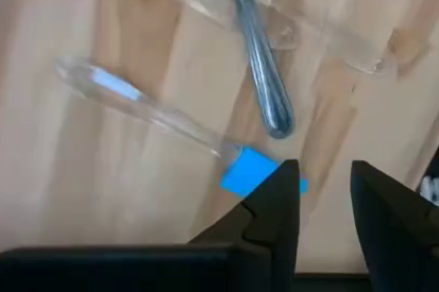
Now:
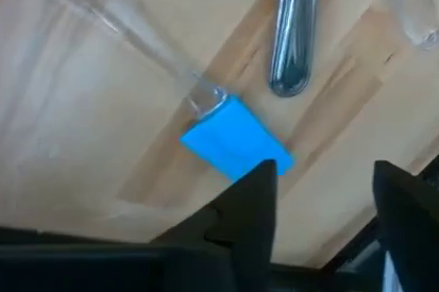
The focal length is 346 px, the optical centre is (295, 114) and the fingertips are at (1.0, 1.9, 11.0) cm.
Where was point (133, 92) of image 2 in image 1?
[183, 162]
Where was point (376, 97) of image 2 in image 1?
[357, 119]
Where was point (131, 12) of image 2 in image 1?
[170, 114]
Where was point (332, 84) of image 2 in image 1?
[315, 120]
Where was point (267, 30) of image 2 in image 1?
[255, 99]
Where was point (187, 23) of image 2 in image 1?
[205, 111]
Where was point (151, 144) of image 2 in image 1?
[202, 194]
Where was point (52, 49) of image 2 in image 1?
[132, 147]
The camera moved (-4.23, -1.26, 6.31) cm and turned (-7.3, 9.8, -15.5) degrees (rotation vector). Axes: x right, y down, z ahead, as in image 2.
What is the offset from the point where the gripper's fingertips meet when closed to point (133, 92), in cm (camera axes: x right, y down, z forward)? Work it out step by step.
In image 1: (183, 162)
Lens distortion: small
Without the rotation = (183, 162) rotated by (7.3, -9.8, 15.5) degrees = (111, 78)
Disparity in x = 111 - 133 = -22 px
Pixels from centre = 111 - 295 = -184 px
Depth = (focal length · move right - pixels from centre · move ahead) / disparity = (346 · (-4.23) - (-184) · 6.31) / (-22) = (-1463.58 - (-1161.04)) / (-22) = -302.54 / (-22) = 13.8 cm
Right of the camera = (x - centre x) · depth / focal length = (133 - 295) · 13.8 / 346 = -6.5 cm
Down from the camera = (y - centre y) · depth / focal length = (92 - 114) · 13.8 / 346 = -0.9 cm
Offset = (right, down, depth) - fingertips = (-6.5, -0.9, 13.8) - (1.0, 1.9, 11.0) = (-7.5, -2.8, 2.8) cm
If I closed now, would that point be between the fingertips? no
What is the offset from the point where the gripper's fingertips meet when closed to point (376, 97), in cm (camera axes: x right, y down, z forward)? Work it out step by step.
In image 1: (357, 119)
Lens distortion: small
Without the rotation = (357, 119) rotated by (7.3, -9.8, 15.5) degrees = (300, 84)
Disparity in x = 300 - 376 = -76 px
Pixels from centre = 300 - 295 = 5 px
Depth = (focal length · move right - pixels from centre · move ahead) / disparity = (346 · (-4.23) - 5 · 6.31) / (-76) = (-1463.58 - 31.55) / (-76) = -1495.13 / (-76) = 19.7 cm
Right of the camera = (x - centre x) · depth / focal length = (376 - 295) · 19.7 / 346 = 4.6 cm
Down from the camera = (y - centre y) · depth / focal length = (97 - 114) · 19.7 / 346 = -1.0 cm
Offset = (right, down, depth) - fingertips = (4.6, -1.0, 19.7) - (1.0, 1.9, 11.0) = (3.6, -2.9, 8.7) cm
If I closed now, would that point be between the fingertips? no
